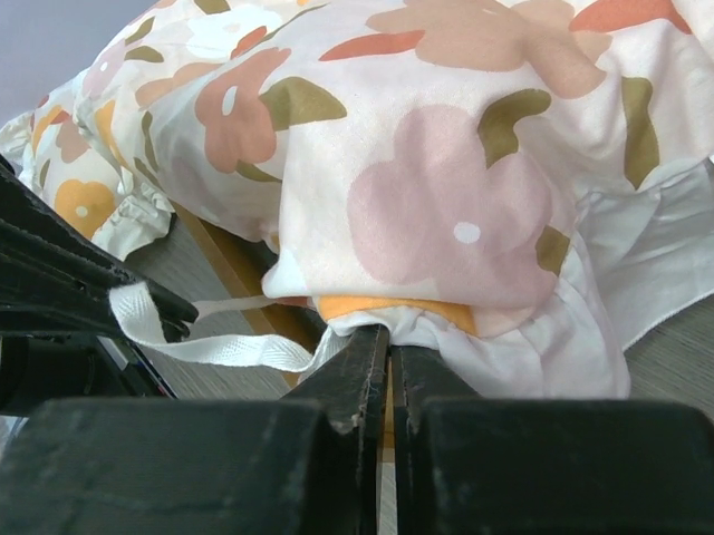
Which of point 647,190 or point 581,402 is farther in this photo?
point 647,190

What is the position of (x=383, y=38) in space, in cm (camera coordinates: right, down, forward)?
(0.9, -7.3, 15.4)

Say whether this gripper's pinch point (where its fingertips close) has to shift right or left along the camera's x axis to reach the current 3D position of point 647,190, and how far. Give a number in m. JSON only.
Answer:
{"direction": "right", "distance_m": 0.098}

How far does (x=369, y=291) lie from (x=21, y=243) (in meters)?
0.091

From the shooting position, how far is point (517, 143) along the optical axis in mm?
139

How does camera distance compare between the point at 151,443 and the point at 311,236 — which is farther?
the point at 311,236

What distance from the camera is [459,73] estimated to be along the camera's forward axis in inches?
5.44

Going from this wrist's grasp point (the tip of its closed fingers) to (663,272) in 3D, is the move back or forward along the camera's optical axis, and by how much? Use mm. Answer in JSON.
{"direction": "forward", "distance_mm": 67}

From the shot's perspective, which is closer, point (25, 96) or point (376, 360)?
point (376, 360)

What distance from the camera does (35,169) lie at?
1.661 feet

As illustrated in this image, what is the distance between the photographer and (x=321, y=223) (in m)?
0.134

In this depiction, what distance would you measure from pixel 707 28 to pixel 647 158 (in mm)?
47

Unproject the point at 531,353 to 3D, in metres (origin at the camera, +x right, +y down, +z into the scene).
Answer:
(0.048, 0.024, 0.129)

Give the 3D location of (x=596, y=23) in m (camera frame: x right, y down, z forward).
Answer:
(0.083, -0.085, 0.159)

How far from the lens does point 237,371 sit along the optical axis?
37.1 cm

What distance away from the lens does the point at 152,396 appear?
0.407m

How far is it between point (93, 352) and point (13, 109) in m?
0.337

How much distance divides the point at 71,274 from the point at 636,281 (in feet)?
0.729

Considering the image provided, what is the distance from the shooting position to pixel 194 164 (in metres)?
0.198

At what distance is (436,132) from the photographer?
133mm

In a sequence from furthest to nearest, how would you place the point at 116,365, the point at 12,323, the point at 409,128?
the point at 116,365, the point at 12,323, the point at 409,128

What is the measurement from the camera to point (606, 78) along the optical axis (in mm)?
150

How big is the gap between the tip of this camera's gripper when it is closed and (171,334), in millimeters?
70

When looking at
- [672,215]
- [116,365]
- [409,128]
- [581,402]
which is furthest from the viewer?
[116,365]

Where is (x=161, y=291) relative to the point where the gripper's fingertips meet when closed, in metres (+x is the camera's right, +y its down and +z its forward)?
(-0.071, -0.010, 0.008)

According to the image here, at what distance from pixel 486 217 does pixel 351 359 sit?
5.7cm

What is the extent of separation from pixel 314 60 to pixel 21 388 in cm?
36.3
